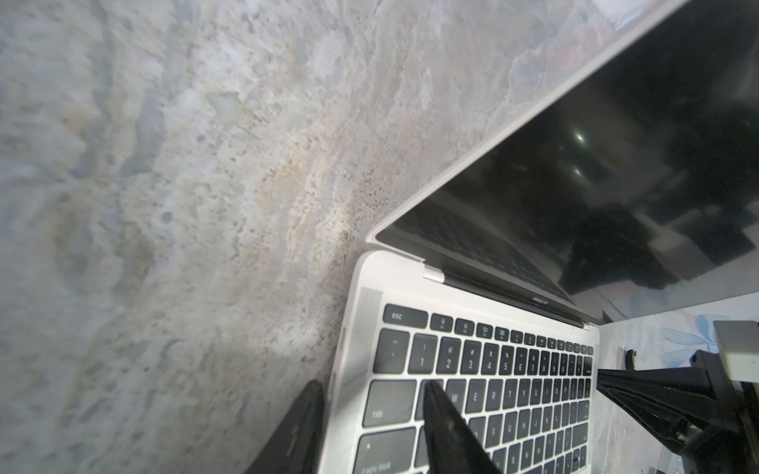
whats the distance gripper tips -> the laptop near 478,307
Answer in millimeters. about 75 mm
